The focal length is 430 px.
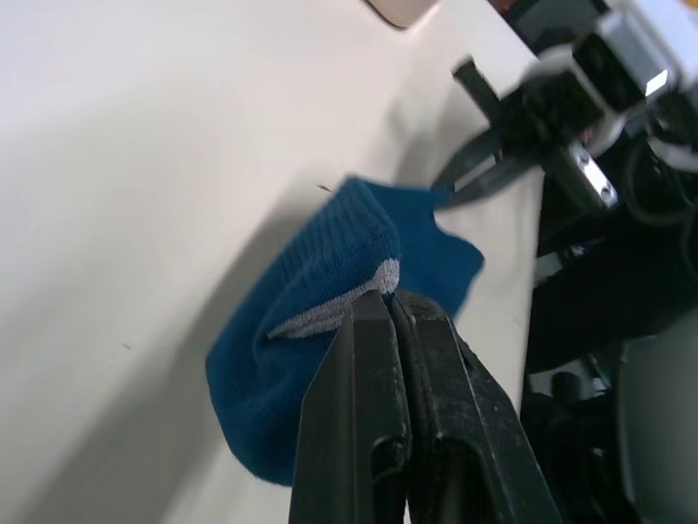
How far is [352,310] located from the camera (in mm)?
78

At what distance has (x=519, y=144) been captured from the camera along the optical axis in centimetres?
23.7

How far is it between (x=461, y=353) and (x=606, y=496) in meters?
0.28

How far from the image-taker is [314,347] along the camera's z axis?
0.11 metres

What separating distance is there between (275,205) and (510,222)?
0.20 meters

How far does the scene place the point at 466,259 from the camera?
0.21 metres

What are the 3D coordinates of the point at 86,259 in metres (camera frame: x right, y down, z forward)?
(-0.087, -0.001, 0.142)

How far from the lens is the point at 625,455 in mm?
271

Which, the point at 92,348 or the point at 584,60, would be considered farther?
the point at 584,60

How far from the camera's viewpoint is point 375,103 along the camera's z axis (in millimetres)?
289

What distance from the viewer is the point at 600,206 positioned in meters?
0.22

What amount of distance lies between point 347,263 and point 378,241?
10 mm

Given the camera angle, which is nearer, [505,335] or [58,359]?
[58,359]

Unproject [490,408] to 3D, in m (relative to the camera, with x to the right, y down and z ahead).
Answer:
(0.020, 0.021, 0.062)

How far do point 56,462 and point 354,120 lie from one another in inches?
8.77

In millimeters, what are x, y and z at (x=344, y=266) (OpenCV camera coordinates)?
(-1, 1, 117)

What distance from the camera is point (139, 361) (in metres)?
0.14

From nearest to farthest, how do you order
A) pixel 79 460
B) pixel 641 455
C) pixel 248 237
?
pixel 79 460 → pixel 248 237 → pixel 641 455

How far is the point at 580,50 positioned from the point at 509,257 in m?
0.15

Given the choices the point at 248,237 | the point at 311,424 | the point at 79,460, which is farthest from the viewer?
the point at 248,237

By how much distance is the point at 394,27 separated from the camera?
36.2 cm

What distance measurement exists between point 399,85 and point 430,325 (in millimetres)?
285

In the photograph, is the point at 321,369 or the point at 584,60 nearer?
the point at 321,369
